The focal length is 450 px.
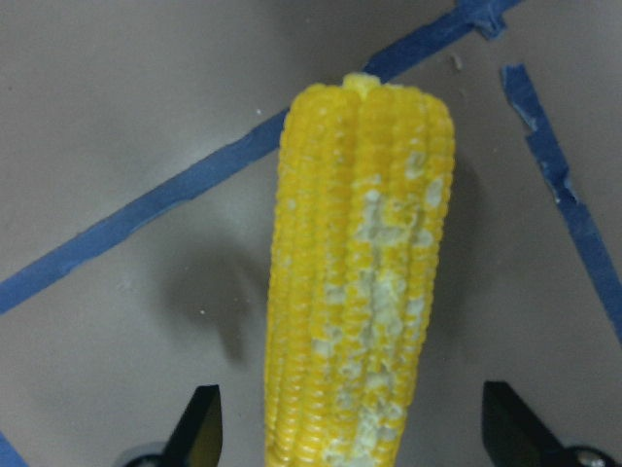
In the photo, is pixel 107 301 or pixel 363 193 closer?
pixel 363 193

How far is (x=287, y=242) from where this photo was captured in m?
0.13

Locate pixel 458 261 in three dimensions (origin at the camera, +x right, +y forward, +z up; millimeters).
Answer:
(55, 171, -10)

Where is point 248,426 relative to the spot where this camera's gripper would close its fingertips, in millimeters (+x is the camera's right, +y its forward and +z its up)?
(-39, 20, -19)

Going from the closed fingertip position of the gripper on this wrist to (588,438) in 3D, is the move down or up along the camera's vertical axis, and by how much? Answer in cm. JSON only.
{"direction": "down", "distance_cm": 2.8}

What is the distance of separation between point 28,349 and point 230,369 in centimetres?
7.6

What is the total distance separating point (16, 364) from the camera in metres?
0.17

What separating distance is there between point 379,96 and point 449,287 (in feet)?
0.28

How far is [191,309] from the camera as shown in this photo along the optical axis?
0.556ft

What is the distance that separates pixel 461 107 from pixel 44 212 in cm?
15.2

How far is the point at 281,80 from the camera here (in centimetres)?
15.5

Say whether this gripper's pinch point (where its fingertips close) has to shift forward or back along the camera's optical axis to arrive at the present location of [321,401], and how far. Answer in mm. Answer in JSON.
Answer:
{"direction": "back", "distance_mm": 31}

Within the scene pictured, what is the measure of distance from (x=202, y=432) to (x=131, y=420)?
0.07 metres

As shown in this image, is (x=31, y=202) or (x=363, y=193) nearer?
(x=363, y=193)

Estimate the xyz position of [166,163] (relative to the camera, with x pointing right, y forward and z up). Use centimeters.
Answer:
(-5.2, 15.8, 2.5)

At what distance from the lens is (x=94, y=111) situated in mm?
154

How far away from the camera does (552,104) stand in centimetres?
16.0

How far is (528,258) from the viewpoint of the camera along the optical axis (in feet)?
0.56

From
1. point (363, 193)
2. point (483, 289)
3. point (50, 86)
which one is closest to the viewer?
point (363, 193)

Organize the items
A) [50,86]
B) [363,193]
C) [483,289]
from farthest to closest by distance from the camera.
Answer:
[483,289], [50,86], [363,193]

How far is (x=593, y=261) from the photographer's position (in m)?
0.17

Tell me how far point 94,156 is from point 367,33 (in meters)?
0.10

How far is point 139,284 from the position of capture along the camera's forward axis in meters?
0.17

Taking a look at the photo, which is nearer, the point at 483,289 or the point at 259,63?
the point at 259,63

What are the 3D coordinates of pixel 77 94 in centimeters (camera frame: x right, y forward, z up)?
(-8.0, 15.2, 4.7)

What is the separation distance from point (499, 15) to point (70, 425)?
22.0cm

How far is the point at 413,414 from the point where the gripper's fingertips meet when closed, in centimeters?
4.0
